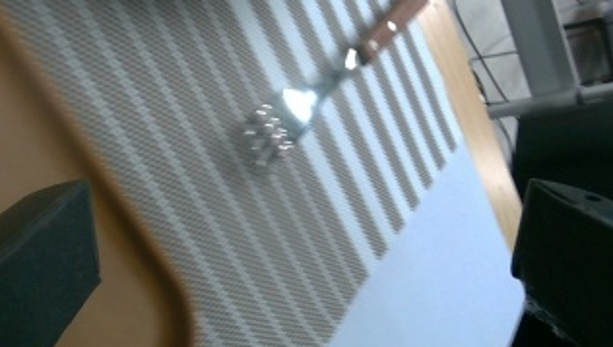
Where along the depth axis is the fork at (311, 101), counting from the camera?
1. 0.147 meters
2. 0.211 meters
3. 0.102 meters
2.
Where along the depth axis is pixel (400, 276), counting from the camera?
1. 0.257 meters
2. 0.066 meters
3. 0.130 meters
1.
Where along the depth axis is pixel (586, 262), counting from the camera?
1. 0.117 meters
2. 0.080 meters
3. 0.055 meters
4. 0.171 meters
2.
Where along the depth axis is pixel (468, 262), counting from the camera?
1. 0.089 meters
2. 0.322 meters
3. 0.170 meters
2.
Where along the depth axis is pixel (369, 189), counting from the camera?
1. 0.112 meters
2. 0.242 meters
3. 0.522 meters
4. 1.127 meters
2.
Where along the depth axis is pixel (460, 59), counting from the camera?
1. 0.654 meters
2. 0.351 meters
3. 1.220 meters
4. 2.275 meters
2.
